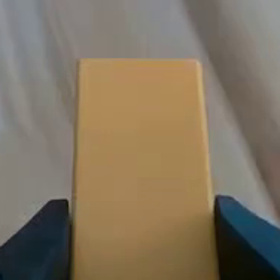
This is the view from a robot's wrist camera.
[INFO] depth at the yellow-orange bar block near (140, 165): 0.109 meters.
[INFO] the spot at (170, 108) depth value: 0.116 meters.
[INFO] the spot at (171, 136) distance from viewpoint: 0.113 meters.
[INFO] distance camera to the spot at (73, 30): 0.190 meters.
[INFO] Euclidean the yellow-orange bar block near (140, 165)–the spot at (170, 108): 0.016 meters.
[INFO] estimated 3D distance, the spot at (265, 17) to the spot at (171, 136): 0.113 meters.
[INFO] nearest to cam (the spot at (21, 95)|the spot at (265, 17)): The spot at (21, 95).
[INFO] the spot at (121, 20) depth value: 0.195 meters.
